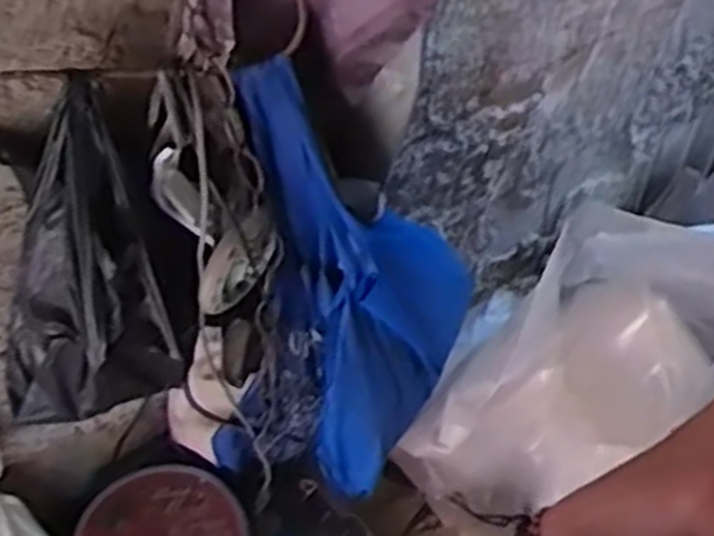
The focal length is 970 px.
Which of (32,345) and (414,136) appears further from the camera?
(414,136)

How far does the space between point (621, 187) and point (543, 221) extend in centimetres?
17.0

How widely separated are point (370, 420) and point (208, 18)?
1.485 ft

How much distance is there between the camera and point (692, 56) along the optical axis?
1.376 meters

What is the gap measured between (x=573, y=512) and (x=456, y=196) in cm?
89.0

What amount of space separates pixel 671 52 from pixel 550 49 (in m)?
0.281

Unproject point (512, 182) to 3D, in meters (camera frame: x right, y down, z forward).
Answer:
(0.212, -0.117, 1.318)

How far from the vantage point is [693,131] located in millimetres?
1527

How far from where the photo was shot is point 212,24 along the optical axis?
0.709m

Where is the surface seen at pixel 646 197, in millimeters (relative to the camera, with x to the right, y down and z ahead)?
(467, -114, 1567)

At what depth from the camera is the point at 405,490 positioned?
1185mm

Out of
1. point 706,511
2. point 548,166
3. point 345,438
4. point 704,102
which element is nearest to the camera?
point 706,511

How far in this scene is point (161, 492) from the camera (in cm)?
105.4

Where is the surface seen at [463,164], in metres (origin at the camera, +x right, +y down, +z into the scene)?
(0.132, -0.129, 1.201)

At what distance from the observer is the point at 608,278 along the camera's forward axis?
41.31 inches

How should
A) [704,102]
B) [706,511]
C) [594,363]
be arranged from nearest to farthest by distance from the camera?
[706,511], [594,363], [704,102]

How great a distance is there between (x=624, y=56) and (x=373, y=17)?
25.60 inches

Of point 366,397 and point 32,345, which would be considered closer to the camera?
point 32,345

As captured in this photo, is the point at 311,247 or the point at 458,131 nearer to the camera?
the point at 311,247

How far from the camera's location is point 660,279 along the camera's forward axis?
41.14 inches

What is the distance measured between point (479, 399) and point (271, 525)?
0.279 meters

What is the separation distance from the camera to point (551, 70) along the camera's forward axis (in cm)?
118.1

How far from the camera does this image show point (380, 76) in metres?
0.829
